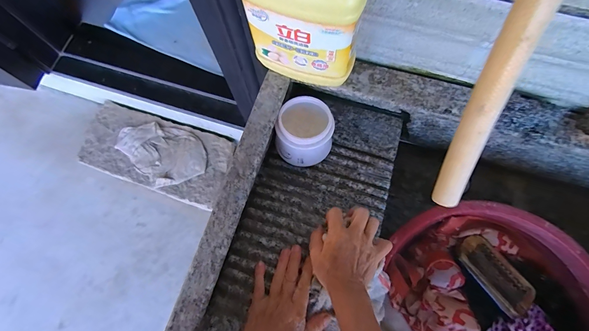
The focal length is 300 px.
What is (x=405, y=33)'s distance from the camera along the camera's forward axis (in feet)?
1.346

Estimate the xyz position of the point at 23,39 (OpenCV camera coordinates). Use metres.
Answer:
(-0.870, -0.404, 0.966)

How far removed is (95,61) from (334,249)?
1.152 meters

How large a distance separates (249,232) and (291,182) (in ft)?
0.360

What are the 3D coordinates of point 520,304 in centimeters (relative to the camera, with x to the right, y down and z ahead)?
(35.2, 21.7, 47.0)

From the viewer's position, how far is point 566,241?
1.542 ft

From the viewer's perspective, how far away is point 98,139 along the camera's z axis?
118.8 cm

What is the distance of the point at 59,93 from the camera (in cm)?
137.3

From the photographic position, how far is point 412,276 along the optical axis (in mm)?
498

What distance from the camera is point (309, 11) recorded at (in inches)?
12.93

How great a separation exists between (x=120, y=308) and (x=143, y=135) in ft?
2.122

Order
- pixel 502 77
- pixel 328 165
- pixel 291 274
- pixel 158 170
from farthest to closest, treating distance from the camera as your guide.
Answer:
1. pixel 158 170
2. pixel 328 165
3. pixel 291 274
4. pixel 502 77

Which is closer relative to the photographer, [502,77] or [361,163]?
[502,77]

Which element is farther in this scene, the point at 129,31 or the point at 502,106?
the point at 129,31

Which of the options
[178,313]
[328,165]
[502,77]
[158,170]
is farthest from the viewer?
[158,170]

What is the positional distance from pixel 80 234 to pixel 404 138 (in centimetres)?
124.9

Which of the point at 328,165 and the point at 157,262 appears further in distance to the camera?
the point at 157,262

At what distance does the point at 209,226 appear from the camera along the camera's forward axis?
0.415m

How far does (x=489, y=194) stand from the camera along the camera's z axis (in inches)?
25.06

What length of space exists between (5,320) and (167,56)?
3.726 feet

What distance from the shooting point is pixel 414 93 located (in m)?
0.468

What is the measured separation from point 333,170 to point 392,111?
0.168m

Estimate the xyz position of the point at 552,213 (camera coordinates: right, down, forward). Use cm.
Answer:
(52.1, 9.8, 60.9)
